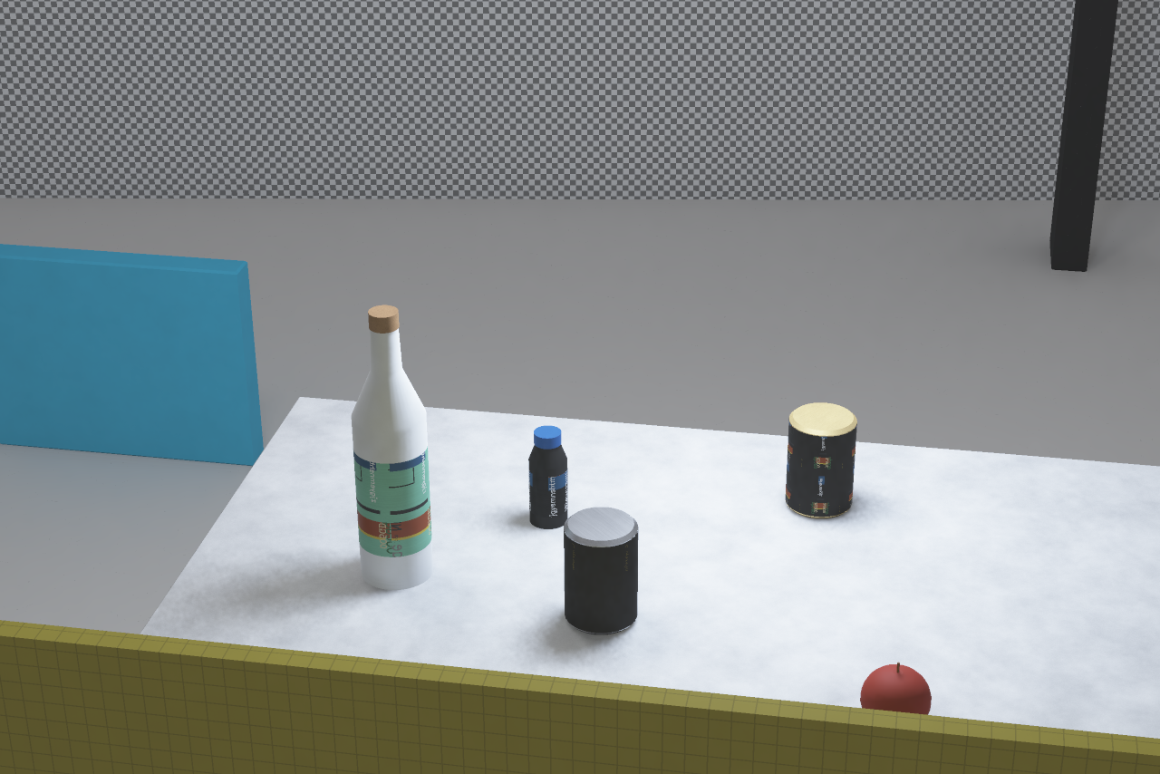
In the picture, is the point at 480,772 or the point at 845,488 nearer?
the point at 480,772

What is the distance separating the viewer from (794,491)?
2.227 metres

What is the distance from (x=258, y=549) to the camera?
2178 mm

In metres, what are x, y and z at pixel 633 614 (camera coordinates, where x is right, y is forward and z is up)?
(0.054, 2.036, -0.229)

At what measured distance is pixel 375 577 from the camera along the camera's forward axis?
210.4 centimetres

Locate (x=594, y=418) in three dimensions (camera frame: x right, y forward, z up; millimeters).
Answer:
(29, 3867, -60)

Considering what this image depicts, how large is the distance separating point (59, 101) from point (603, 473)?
2881 millimetres

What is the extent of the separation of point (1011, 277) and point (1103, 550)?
92.61 inches

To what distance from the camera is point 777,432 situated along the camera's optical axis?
150.04 inches

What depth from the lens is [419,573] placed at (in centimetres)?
210.7

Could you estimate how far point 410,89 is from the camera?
476.6 centimetres

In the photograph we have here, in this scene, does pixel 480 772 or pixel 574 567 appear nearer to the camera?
pixel 480 772

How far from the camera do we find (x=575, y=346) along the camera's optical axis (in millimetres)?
4150

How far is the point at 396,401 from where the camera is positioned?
2.021 m

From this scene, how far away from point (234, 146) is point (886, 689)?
129.82 inches

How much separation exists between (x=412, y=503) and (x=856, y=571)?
473 millimetres

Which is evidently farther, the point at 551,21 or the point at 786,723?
the point at 551,21

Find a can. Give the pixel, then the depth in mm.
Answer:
[601, 570], 1989 mm
